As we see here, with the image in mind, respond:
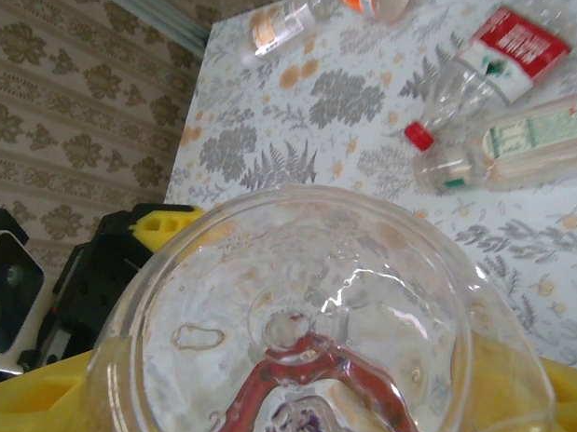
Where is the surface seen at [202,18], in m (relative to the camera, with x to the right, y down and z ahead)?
(-0.181, -0.419, 0.766)

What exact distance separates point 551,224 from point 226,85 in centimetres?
58.1

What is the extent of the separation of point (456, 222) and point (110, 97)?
67.4 centimetres

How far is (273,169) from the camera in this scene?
56.9 centimetres

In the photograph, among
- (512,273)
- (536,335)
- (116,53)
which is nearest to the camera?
(536,335)

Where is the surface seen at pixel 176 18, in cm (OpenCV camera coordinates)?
(-23.7, -41.9, 76.4)

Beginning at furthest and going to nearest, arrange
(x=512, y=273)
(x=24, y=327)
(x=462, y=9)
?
(x=462, y=9) > (x=512, y=273) > (x=24, y=327)

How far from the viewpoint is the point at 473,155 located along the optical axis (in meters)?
0.335

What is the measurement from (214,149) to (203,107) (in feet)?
0.374

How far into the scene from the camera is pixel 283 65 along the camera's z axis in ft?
1.979

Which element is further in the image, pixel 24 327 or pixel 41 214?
pixel 41 214

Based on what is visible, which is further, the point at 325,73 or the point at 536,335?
the point at 325,73

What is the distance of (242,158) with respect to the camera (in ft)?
2.043

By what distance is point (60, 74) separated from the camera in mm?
649

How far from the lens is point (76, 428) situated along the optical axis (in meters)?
0.067

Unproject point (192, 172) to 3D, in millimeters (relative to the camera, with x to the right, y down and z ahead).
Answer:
(-188, -85, 712)

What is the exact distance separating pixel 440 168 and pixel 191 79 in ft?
2.202

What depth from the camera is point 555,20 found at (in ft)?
1.172

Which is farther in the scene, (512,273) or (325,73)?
(325,73)

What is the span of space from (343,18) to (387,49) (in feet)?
0.359

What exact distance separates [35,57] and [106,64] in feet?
0.389

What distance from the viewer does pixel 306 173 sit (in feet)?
1.722

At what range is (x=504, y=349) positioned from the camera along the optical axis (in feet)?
0.269
